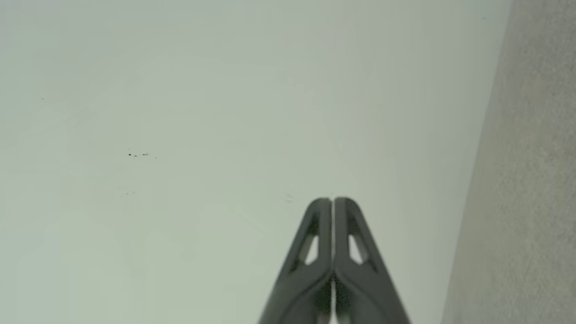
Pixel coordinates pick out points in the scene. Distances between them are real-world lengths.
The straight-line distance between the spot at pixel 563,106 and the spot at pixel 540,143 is 1.2 inches.
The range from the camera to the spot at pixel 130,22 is 18.3 inches.
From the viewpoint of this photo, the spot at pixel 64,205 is 22.3 inches away.
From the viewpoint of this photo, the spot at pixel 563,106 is 8.2 inches away.
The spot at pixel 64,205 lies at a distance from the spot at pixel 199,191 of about 7.1 inches.
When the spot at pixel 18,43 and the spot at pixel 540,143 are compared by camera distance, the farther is the spot at pixel 18,43.
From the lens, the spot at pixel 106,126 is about 20.1 inches away.
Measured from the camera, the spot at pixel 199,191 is 21.5 inches away.
